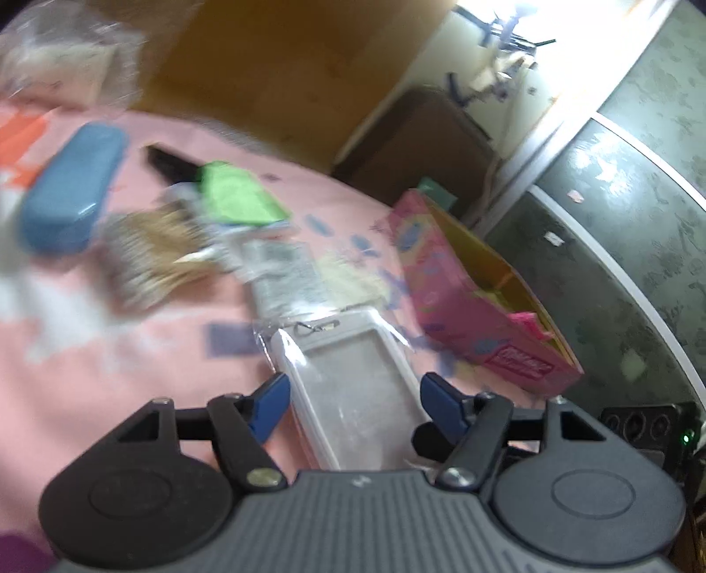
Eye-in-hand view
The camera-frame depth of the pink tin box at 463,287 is 0.304 m.
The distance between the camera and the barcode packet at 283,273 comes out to 0.224 m.
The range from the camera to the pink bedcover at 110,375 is 0.112 m.
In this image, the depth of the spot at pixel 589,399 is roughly 0.554 m.
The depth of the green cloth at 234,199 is 0.239 m.
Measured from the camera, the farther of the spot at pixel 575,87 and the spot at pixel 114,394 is the spot at pixel 575,87.
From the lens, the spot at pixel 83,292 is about 0.123 m away.
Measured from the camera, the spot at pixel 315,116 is 0.470 m away.
